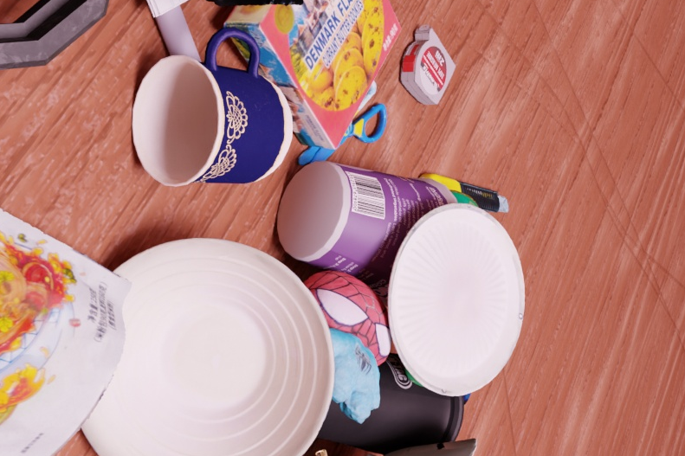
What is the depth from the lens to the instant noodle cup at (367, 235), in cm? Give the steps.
Opposite edges: (276, 234), (458, 201)
Actual span across the view ≈ 15.9 cm
Apparent span = √((458 - 276)² + (234 - 201)²) = 185 px
Focal length ≈ 790 px
Distance = focal length · actual span / apparent span = 790 · 15.9 / 185 = 67.9 cm
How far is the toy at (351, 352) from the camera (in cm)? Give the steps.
Opposite edges: (325, 270), (361, 423)
Actual span across the view ≈ 11.9 cm
Apparent span = √((361 - 325)² + (423 - 270)²) = 157 px
Distance = focal length · actual span / apparent span = 790 · 11.9 / 157 = 59.9 cm
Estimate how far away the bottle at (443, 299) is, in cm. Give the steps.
Opposite edges: (447, 204), (447, 396)
Actual span across the view ≈ 18.1 cm
Apparent span = 396 - 204 = 192 px
Distance = focal length · actual span / apparent span = 790 · 18.1 / 192 = 74.5 cm
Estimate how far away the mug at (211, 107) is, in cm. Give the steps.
Opposite edges: (131, 118), (292, 117)
Actual span across the view ≈ 11.2 cm
Apparent span = √((292 - 131)² + (118 - 117)²) = 161 px
Distance = focal length · actual span / apparent span = 790 · 11.2 / 161 = 55.0 cm
